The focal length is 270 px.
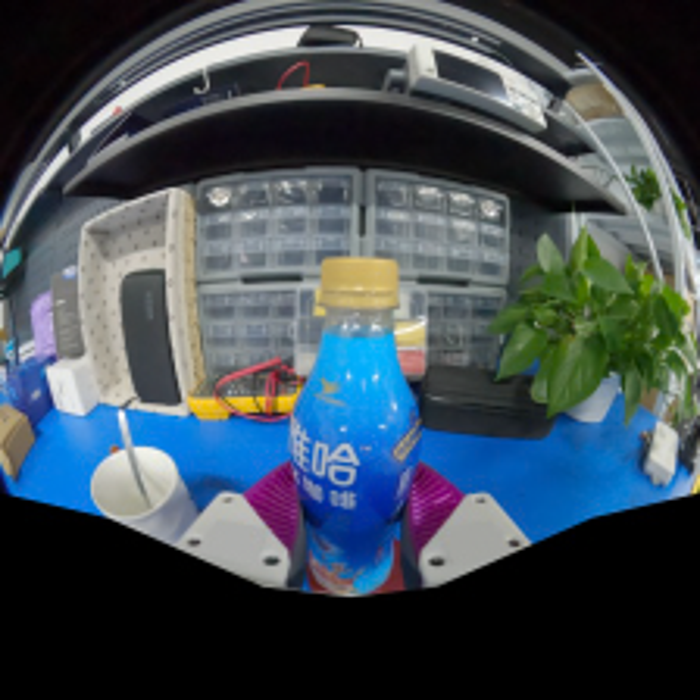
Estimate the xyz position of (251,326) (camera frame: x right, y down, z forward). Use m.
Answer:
(-0.166, -0.036, 0.432)

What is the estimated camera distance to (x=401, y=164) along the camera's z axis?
469 millimetres

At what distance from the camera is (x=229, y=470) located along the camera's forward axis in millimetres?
273

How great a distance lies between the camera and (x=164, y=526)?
10.9 centimetres

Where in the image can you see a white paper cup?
(135, 479)

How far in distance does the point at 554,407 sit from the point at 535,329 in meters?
0.11

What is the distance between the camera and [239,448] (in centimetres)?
31.4

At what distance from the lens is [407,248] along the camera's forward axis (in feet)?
1.37

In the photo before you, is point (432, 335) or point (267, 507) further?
point (432, 335)

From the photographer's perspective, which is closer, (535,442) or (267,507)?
(267,507)

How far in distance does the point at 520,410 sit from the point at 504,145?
394 mm

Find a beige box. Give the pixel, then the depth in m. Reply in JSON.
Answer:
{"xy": [139, 289], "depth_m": 0.302}

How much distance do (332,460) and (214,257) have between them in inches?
16.40

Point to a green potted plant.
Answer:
[595,320]

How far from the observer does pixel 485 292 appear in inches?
17.67

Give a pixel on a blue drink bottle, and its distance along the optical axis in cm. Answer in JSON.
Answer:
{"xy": [354, 439], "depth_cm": 8.4}

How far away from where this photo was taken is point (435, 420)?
348 millimetres

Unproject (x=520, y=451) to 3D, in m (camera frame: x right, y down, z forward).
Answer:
(0.228, 0.140, 0.298)

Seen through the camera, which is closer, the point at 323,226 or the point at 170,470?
the point at 170,470

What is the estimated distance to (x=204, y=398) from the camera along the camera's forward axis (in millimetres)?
355

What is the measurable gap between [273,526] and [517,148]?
499mm

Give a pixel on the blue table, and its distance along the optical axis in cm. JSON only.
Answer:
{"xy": [532, 464], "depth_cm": 27.0}
